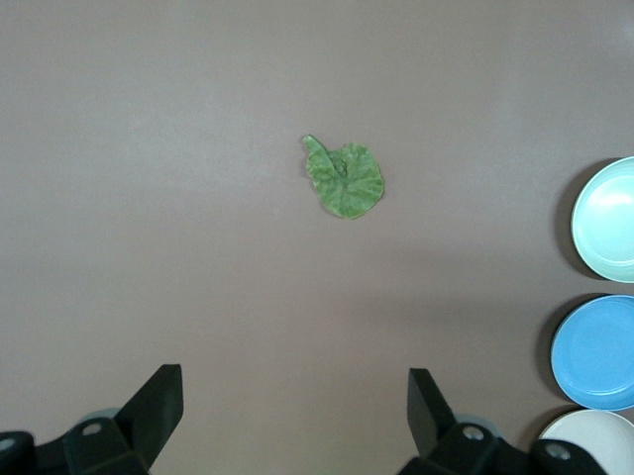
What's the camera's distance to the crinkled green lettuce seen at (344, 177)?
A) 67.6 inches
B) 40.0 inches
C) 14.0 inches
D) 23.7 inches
D)
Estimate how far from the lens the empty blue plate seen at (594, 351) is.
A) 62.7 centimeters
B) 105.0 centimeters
A)
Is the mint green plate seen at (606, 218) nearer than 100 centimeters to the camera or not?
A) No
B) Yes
B)
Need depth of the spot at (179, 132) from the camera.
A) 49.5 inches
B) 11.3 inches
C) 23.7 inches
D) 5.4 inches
C)
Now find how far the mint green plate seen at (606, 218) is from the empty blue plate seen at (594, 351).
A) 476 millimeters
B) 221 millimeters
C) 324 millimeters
B)
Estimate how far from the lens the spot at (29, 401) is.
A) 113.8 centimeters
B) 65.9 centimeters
B)
